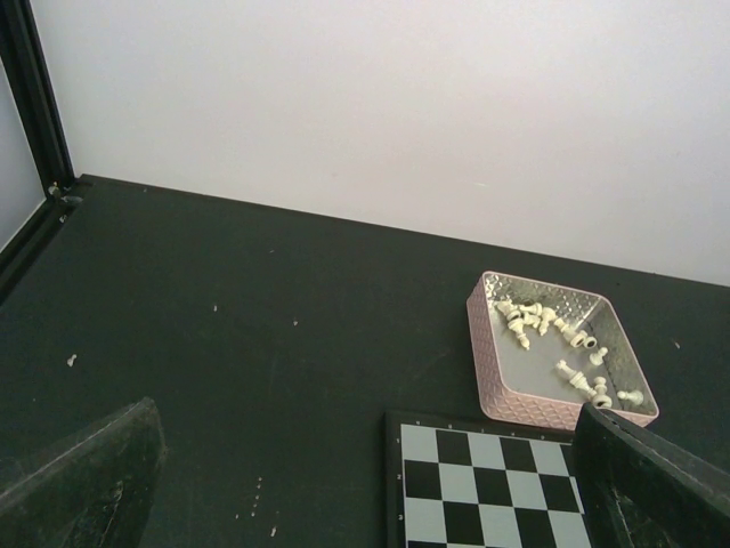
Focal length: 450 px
the pink tin at <489, 364> ↔ pixel <208, 158> distance: 43.7 cm
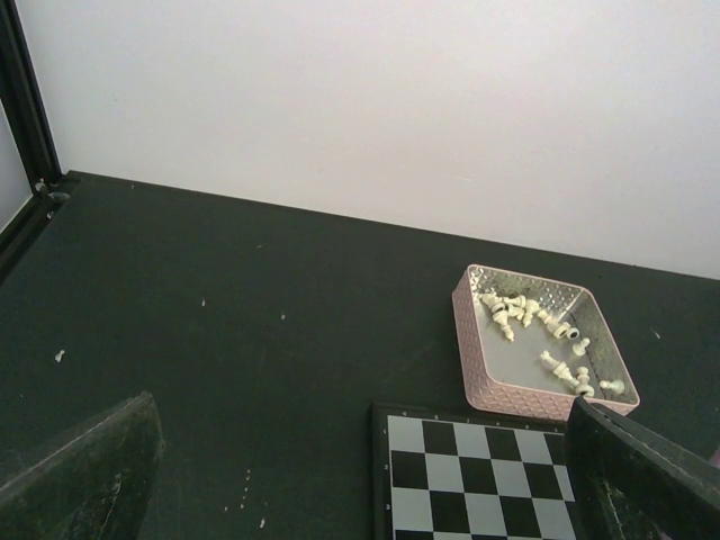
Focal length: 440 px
pixel <147, 318> ↔ the pink tin at <529, 396> distance: 38.7 cm
